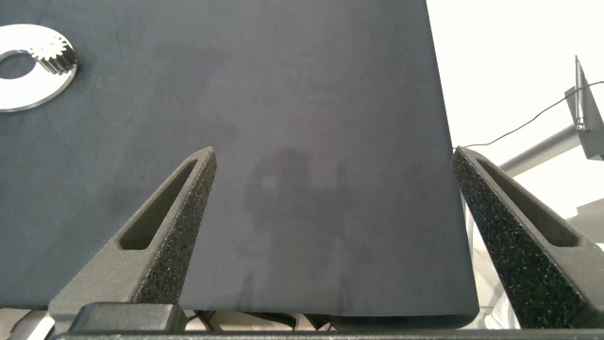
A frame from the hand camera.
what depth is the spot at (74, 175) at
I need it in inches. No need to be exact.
Approximately 14 inches
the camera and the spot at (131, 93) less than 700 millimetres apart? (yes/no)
Yes
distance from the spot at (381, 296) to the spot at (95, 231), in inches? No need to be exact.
Approximately 13 inches
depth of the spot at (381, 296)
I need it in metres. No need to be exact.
Approximately 0.35 metres
